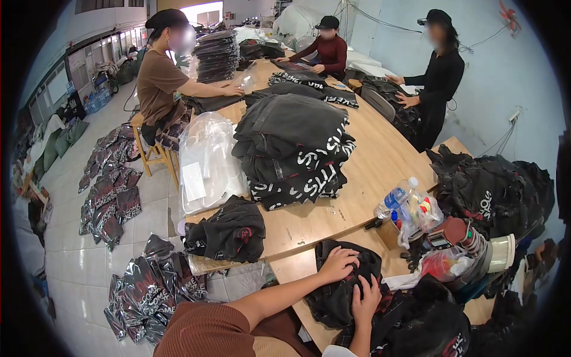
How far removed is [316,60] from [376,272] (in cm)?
345.2

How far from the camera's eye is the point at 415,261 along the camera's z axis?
52.1 centimetres

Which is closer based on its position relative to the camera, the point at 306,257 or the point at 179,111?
the point at 306,257

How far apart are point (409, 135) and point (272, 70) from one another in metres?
1.287

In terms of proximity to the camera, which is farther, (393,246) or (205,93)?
(205,93)

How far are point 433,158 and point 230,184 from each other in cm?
122.2

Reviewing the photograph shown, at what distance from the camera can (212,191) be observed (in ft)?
1.797

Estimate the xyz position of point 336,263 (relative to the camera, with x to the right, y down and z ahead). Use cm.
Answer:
(12.9, 24.3, 47.1)

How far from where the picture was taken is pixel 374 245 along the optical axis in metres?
0.571

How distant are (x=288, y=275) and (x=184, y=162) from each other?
21.01 inches

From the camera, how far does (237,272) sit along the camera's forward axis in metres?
1.107

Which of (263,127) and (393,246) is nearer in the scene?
(263,127)

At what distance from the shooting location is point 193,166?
1.953 ft

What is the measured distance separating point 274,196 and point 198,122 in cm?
44.9

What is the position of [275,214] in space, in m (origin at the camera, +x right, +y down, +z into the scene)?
(-0.051, 0.115, 0.566)

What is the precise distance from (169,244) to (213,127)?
1073mm

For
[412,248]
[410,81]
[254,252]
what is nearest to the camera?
[254,252]

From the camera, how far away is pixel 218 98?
97.3cm

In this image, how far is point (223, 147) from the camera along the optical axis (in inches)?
25.39

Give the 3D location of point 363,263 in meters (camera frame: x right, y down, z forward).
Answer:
(0.216, 0.258, 0.476)

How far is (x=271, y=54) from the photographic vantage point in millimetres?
1751

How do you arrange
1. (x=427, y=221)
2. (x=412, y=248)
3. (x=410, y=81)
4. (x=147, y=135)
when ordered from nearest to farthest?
(x=427, y=221) → (x=412, y=248) → (x=147, y=135) → (x=410, y=81)

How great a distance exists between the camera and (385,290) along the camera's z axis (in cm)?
42.9
